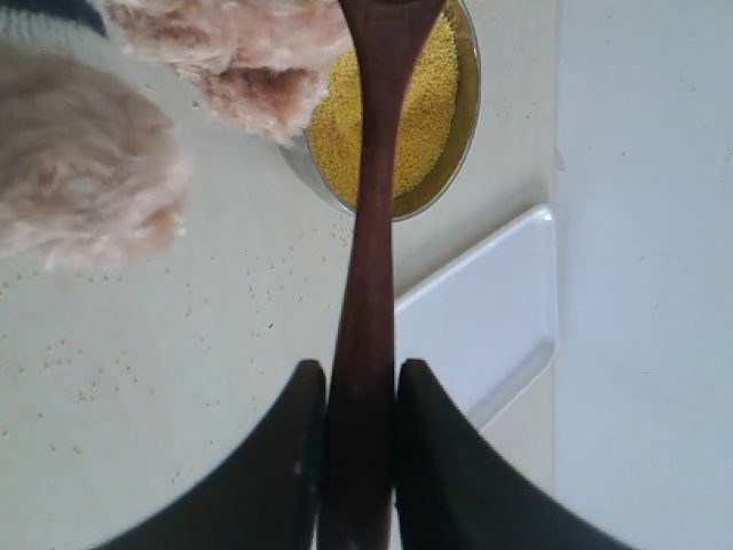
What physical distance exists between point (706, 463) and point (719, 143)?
314 mm

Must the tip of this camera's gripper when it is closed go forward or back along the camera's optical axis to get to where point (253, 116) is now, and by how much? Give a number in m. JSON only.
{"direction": "forward", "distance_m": 0.083}

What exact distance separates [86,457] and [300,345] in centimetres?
14.1

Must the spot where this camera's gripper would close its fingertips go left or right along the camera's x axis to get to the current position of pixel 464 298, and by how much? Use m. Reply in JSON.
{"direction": "right", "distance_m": 0.091}

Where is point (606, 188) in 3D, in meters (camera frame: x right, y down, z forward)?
(0.230, -0.060, 0.540)

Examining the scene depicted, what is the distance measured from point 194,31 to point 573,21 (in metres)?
0.44

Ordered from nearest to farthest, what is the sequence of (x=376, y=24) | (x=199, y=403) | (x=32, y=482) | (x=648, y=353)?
1. (x=376, y=24)
2. (x=32, y=482)
3. (x=199, y=403)
4. (x=648, y=353)

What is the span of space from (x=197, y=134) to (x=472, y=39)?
17.0 centimetres

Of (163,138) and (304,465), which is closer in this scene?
(304,465)

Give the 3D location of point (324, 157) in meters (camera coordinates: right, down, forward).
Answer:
(-0.022, -0.051, 0.308)

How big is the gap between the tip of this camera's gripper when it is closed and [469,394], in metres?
0.45

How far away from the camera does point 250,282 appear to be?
1.137ft

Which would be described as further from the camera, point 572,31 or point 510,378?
point 510,378

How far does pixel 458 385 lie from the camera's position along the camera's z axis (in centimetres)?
53.1

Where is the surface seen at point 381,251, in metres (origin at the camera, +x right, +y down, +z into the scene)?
(0.003, 0.000, 0.111)

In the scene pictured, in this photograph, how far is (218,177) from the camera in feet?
1.04

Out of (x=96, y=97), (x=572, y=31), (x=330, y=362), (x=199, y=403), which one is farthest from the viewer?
(x=572, y=31)

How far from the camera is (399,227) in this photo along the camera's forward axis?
0.43 m

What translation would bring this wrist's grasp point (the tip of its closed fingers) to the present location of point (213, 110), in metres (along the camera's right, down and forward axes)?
(-0.052, -0.081, 0.077)

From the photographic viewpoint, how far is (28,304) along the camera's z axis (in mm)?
264

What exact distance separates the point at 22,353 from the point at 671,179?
19.40 inches

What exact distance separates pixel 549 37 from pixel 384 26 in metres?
0.44

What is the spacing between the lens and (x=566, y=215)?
585 mm

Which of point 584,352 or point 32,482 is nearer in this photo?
point 32,482

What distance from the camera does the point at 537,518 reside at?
0.216ft

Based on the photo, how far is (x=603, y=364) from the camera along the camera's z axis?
2.012ft

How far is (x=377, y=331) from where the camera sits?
10.7 centimetres
